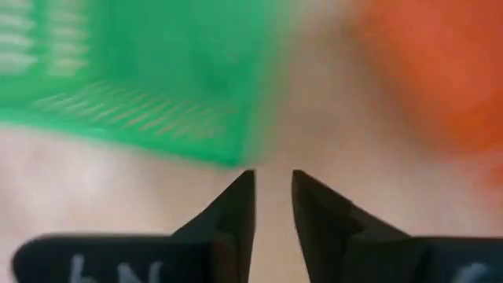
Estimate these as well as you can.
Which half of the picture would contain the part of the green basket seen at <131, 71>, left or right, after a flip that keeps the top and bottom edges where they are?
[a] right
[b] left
a
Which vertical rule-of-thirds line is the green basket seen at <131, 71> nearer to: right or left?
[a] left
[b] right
a
